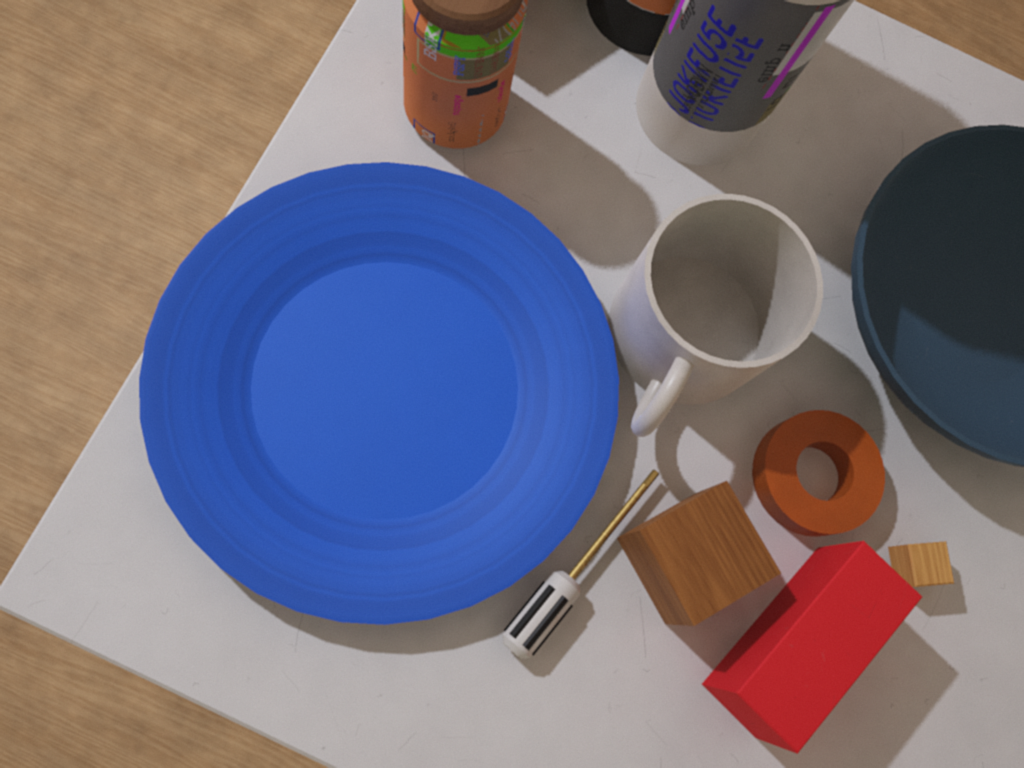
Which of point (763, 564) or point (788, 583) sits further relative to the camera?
point (788, 583)

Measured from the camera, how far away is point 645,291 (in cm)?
43.5

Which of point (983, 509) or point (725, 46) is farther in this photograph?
point (983, 509)

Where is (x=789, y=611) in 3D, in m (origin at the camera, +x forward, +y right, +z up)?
(0.450, 0.137, -0.112)

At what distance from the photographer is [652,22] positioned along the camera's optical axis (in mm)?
526

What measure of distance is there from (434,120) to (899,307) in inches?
11.30

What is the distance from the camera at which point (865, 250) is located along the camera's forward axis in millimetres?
513

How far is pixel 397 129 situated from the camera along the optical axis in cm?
52.7

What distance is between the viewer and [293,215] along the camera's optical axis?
491 millimetres

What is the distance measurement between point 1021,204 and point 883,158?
8.3 centimetres

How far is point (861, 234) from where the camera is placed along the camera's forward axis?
0.484 metres

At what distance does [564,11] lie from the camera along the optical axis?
55.8cm

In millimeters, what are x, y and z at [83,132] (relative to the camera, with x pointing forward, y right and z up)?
(1439, -676, 397)

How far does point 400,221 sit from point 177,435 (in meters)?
0.163

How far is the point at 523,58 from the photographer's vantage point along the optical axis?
547mm

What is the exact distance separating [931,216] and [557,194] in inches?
8.75

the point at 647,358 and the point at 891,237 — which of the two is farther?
the point at 891,237
